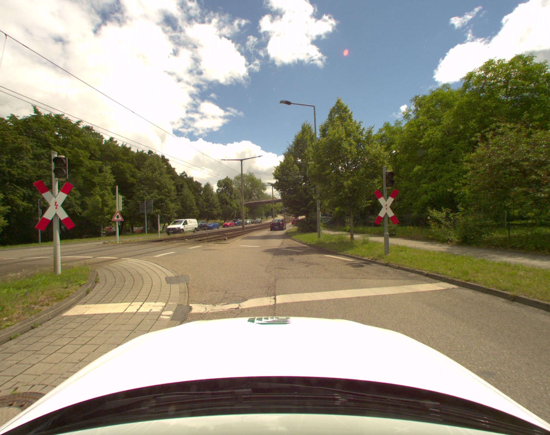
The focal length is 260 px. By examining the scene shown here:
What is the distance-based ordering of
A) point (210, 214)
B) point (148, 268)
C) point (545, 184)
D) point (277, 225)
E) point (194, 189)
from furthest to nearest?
1. point (194, 189)
2. point (210, 214)
3. point (277, 225)
4. point (545, 184)
5. point (148, 268)

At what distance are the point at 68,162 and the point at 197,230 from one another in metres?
16.5

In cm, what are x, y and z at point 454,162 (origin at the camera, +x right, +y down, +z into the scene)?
(1034, -309, 1543)

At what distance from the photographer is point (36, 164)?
25.0 meters

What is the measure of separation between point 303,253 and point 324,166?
4.74m

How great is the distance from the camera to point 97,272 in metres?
7.03

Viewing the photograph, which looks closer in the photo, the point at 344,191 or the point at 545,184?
the point at 545,184

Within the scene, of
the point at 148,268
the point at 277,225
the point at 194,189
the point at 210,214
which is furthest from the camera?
the point at 194,189

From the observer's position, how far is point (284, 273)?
23.9 feet

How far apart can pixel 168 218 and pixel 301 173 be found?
23898 mm

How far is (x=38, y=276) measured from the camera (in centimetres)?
636

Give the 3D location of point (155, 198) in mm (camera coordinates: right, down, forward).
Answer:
(-16267, -2516, 34942)

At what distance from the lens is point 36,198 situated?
2437 cm

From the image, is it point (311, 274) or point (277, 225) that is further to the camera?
point (277, 225)

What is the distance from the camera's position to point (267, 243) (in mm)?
16353

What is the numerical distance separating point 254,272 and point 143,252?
7.40 m

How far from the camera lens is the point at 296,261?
30.2 ft

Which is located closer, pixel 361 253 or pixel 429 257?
pixel 429 257

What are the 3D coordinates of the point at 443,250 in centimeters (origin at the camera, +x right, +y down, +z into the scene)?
(556, 109, 886)

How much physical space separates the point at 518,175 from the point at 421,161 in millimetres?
7930

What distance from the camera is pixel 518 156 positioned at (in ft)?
29.1

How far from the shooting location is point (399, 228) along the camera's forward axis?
18714mm

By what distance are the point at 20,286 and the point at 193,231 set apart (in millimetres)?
28274
